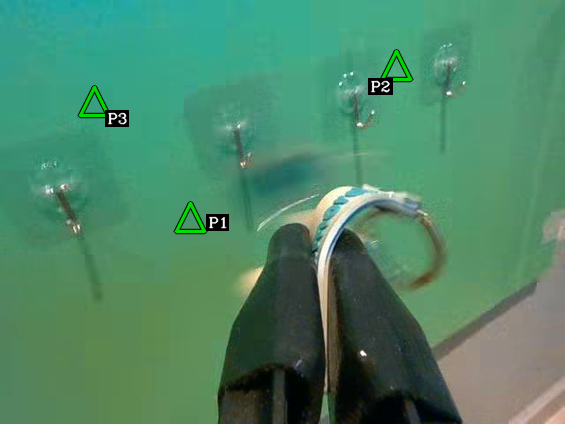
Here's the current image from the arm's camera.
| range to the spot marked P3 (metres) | 0.17 |
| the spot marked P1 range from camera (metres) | 0.21 |
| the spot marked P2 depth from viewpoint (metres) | 0.24 |
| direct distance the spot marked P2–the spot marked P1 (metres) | 0.17 |
